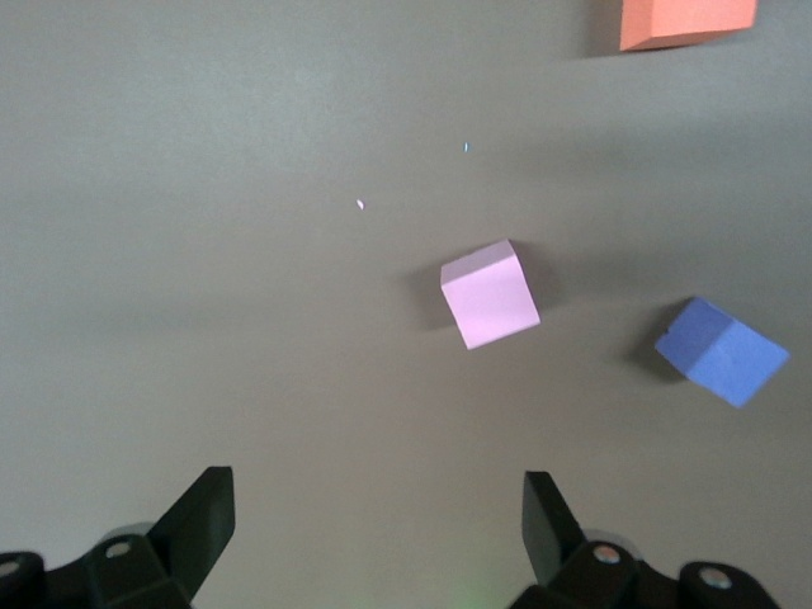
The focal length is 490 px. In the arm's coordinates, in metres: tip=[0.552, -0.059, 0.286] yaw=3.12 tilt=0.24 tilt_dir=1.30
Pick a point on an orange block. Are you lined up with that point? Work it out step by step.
Orange block: pixel (655, 24)
Spot straight below the gripper: (417, 276)
Gap right in the picture ≈ 0.160 m
Gap up in the picture ≈ 0.184 m
Picture right, in the arm's axes = (cos(yaw), sin(yaw)) = (cos(3.12), sin(3.12)) = (-1.000, 0.022)
Picture up, in the arm's axes = (-sin(yaw), cos(yaw)) = (-0.022, -1.000)
Move = gap right × picture right + gap up × picture up = 0.160 × (-1.000, 0.022) + 0.184 × (-0.022, -1.000) = (-0.164, -0.180) m
New position = tip + move = (0.552, -0.059) + (-0.164, -0.180) = (0.388, -0.239) m
Length of the move = √((-0.164)² + (-0.180)²) = 0.244 m
Lined up (within 0.02 m)? 0.244 ≥ 0.02, so no
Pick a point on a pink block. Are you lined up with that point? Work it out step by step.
Pink block: pixel (486, 291)
Spot straight below the gripper: (417, 276)
Gap right in the picture ≈ 0.056 m
Gap up in the picture ≈ 0.003 m
Picture right, in the arm's axes = (cos(yaw), sin(yaw)) = (cos(3.12), sin(3.12)) = (-1.000, 0.022)
Picture up, in the arm's axes = (-sin(yaw), cos(yaw)) = (-0.022, -1.000)
Move = gap right × picture right + gap up × picture up = 0.056 × (-1.000, 0.022) + 0.003 × (-0.022, -1.000) = (-0.056, -0.002) m
New position = tip + move = (0.552, -0.059) + (-0.056, -0.002) = (0.496, -0.061) m
Length of the move = √((-0.056)² + (-0.002)²) = 0.056 m
Lined up (within 0.02 m)? 0.056 ≥ 0.02, so no
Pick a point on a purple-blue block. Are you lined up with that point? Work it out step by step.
Purple-blue block: pixel (708, 345)
Spot straight below the gripper: (417, 276)
Gap right in the picture ≈ 0.238 m
Gap up in the picture ≈ -0.046 m
Picture right, in the arm's axes = (cos(yaw), sin(yaw)) = (cos(3.12), sin(3.12)) = (-1.000, 0.022)
Picture up, in the arm's axes = (-sin(yaw), cos(yaw)) = (-0.022, -1.000)
Move = gap right × picture right + gap up × picture up = 0.238 × (-1.000, 0.022) + (-0.046) × (-0.022, -1.000) = (-0.237, 0.051) m
New position = tip + move = (0.552, -0.059) + (-0.237, 0.051) = (0.315, -0.008) m
Length of the move = √((-0.237)² + 0.051²) = 0.242 m
Lined up (within 0.02 m)? 0.242 ≥ 0.02, so no
